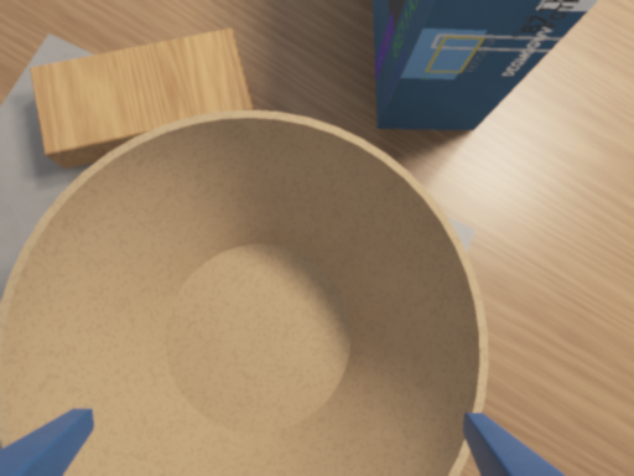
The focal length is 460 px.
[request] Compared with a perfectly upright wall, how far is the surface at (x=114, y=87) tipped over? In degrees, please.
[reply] 90
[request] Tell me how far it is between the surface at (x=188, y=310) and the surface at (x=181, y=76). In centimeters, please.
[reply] 13.8
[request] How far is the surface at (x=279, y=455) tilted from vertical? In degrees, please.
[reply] 38
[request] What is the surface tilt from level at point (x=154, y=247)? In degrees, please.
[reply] 55
